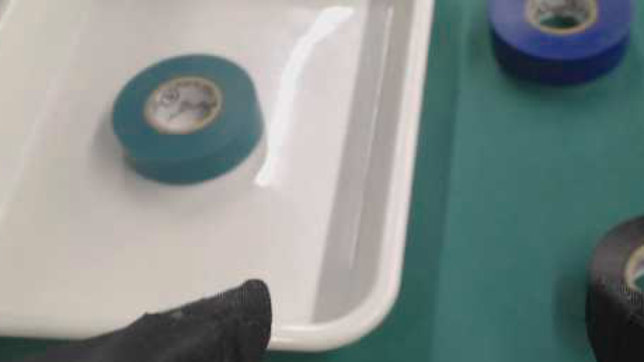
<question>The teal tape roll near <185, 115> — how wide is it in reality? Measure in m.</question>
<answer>0.068 meters.</answer>
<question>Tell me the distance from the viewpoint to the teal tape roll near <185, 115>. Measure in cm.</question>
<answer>43.5 centimeters.</answer>
